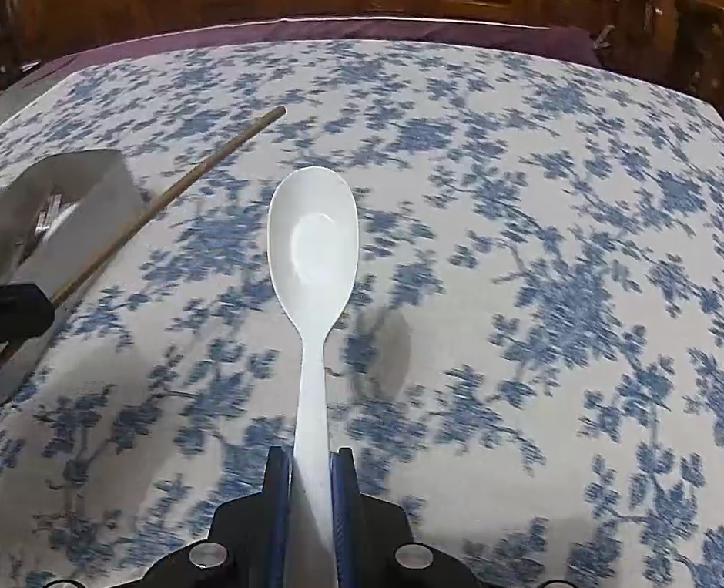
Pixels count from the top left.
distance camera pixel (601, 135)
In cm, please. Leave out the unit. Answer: 39.7
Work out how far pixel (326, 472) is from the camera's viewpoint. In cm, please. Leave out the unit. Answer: 11.3
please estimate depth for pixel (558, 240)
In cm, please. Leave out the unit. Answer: 29.4
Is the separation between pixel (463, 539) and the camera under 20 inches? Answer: yes
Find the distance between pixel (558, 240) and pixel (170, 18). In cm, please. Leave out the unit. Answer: 148.2
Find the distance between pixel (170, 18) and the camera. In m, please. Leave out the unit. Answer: 1.259
